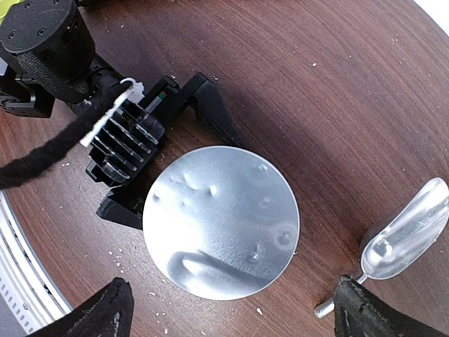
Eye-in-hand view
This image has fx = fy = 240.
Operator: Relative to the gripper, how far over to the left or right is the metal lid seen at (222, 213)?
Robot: 0.2 inches to the left
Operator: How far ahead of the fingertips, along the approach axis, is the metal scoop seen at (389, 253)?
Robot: about 3.1 inches
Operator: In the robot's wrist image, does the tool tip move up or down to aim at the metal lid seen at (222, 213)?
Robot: up
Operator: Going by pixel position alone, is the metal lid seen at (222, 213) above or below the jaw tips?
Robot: above
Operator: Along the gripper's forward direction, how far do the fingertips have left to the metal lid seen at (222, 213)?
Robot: about 1.5 inches
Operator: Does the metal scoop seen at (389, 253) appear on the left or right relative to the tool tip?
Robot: right
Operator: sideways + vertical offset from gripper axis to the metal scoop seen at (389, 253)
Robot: 6.3 inches to the right / 2.7 inches down
